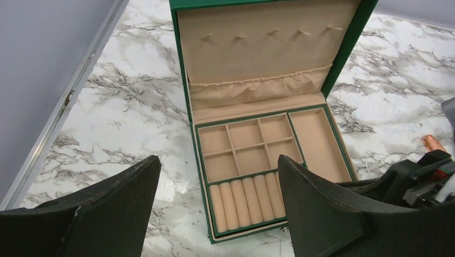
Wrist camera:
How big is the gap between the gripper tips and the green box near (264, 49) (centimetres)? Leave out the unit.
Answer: 20
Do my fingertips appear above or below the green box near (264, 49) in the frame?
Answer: below
